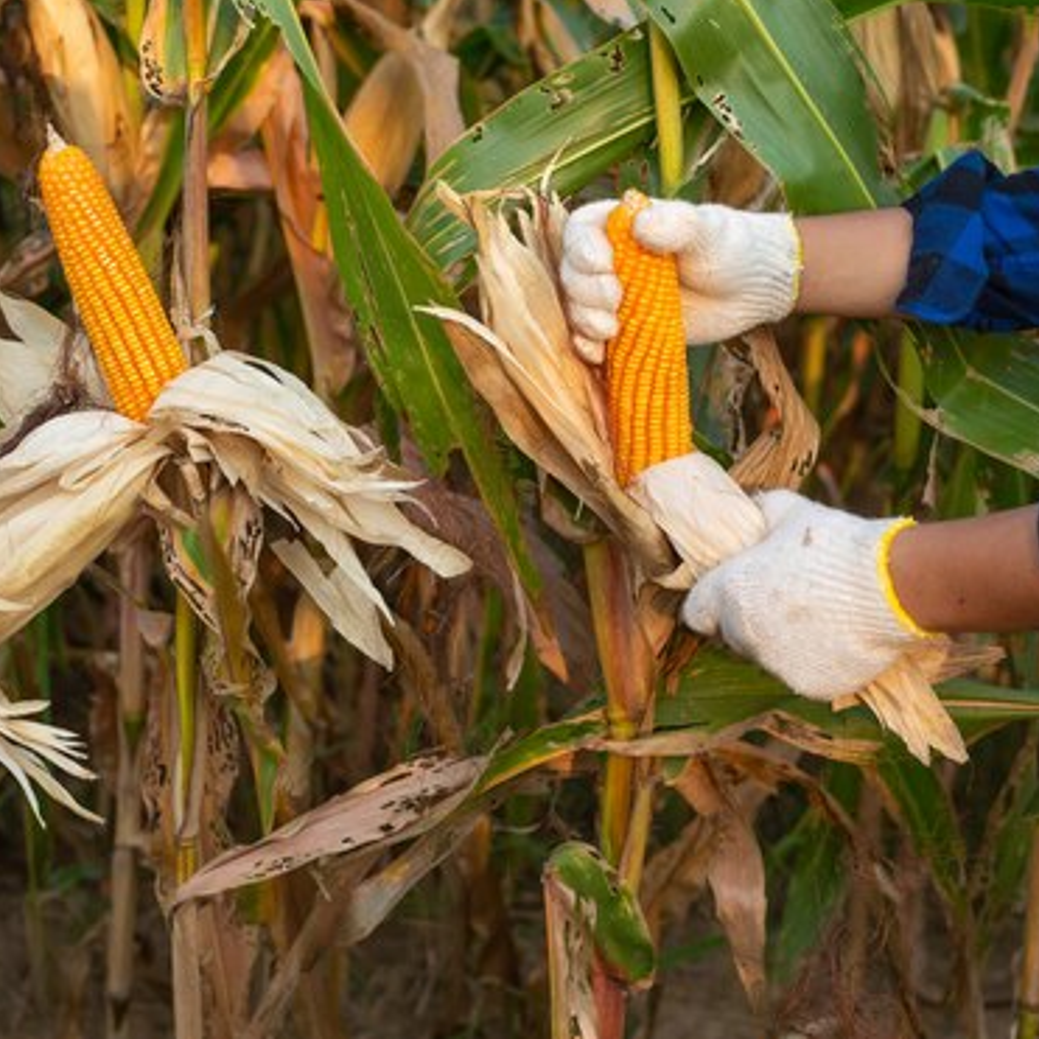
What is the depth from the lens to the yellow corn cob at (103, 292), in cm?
185.0
